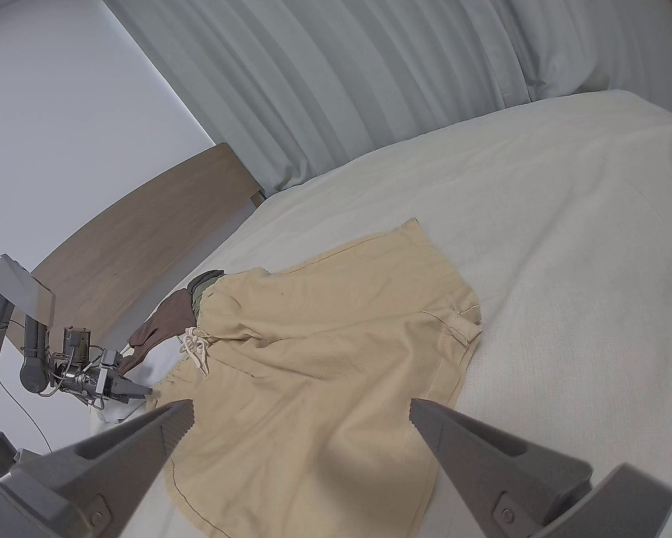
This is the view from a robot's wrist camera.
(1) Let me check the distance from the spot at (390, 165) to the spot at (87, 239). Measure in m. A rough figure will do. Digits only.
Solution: 1.22
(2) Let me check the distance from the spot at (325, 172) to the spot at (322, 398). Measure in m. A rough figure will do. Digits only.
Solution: 1.26
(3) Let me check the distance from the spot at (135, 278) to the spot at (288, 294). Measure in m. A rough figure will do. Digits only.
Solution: 0.89
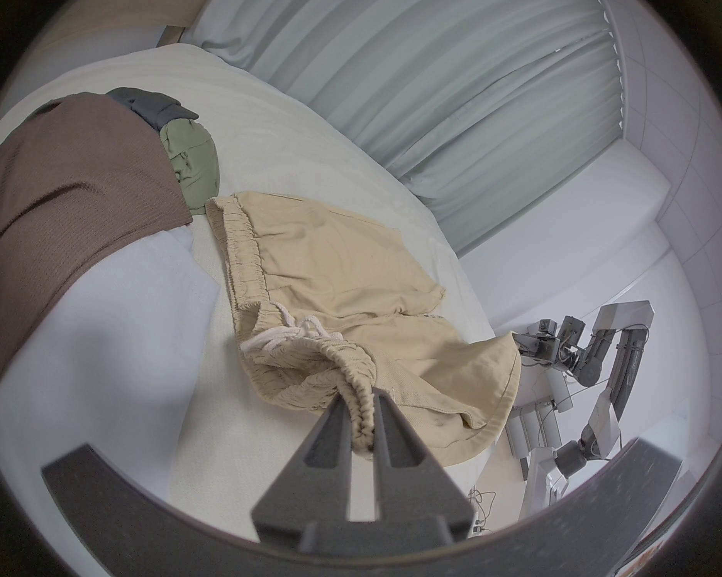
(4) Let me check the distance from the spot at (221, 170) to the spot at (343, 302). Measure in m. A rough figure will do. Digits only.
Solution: 0.24
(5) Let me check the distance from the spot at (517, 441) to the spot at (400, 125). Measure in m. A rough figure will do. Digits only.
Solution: 3.10
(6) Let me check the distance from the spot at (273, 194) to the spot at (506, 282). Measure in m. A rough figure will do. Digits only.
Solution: 2.32
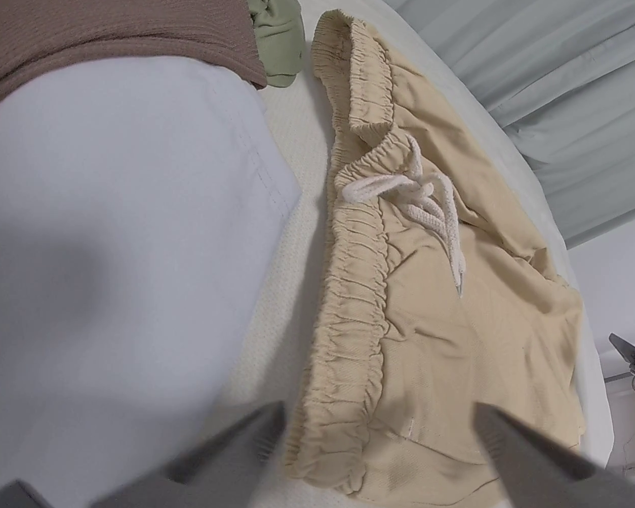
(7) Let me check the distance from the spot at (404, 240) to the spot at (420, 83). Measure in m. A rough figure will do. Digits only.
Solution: 0.12
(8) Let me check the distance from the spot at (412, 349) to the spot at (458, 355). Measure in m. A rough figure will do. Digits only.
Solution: 0.05
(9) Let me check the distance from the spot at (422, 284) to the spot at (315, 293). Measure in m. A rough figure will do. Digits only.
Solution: 0.06
